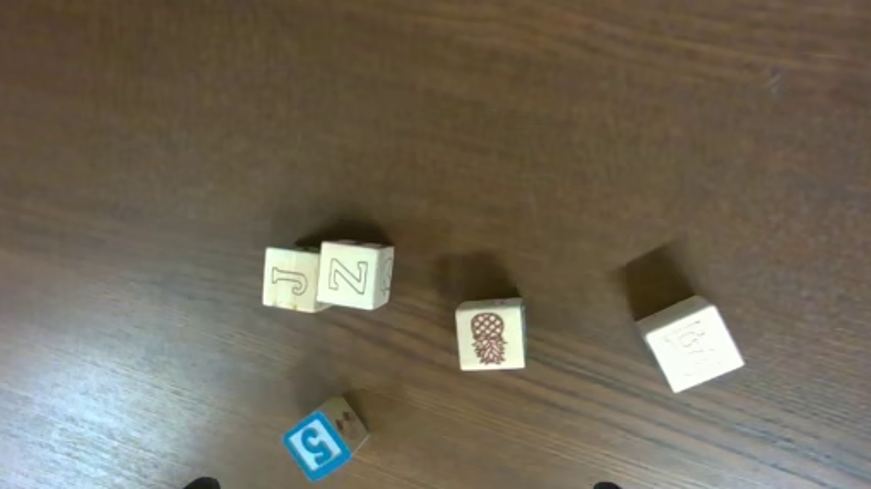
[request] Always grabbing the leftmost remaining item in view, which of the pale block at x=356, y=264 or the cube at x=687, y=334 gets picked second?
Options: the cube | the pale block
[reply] the cube
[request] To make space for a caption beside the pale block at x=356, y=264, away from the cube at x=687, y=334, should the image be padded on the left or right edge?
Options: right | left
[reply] left
